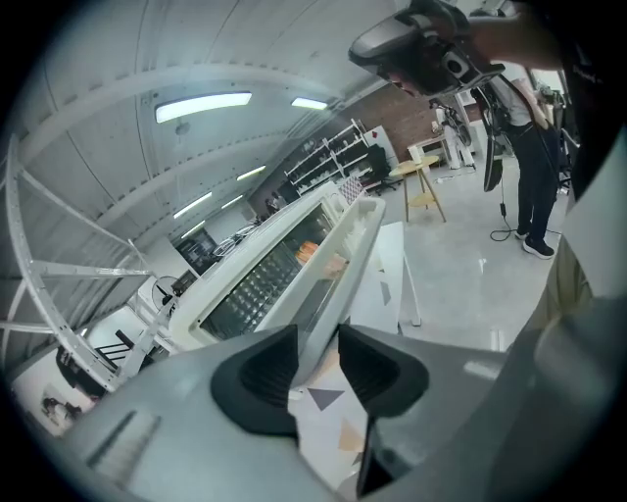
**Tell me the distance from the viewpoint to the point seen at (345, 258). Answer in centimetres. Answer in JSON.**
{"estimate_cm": 37.9}

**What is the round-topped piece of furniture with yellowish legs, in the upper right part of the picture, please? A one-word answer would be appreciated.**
Table

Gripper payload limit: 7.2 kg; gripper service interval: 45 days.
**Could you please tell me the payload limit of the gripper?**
7.2 kg

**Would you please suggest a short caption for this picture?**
Gripper's fisheye view of a workshop

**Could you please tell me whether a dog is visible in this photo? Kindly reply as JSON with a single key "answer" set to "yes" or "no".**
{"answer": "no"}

